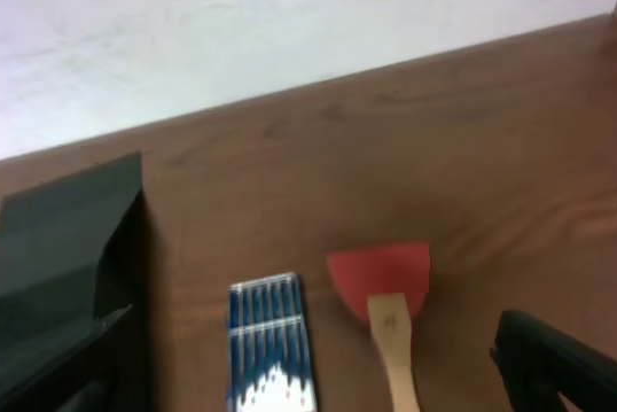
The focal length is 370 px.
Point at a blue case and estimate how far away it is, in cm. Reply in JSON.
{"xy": [271, 381], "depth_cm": 31.3}
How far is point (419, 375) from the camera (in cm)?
29.9
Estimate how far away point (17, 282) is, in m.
0.320
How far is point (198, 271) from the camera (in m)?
0.395
